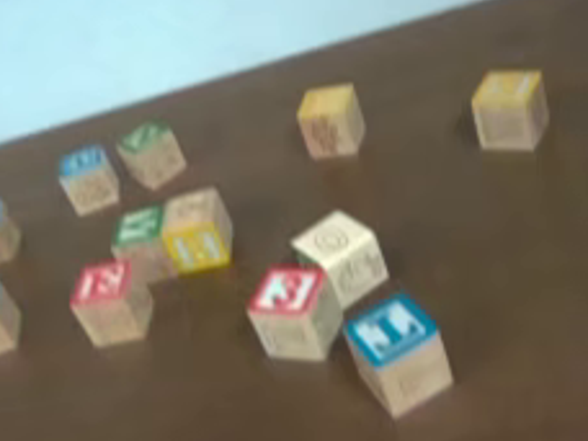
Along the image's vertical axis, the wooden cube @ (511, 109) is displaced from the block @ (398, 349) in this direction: up.
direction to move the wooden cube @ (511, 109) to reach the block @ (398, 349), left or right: left
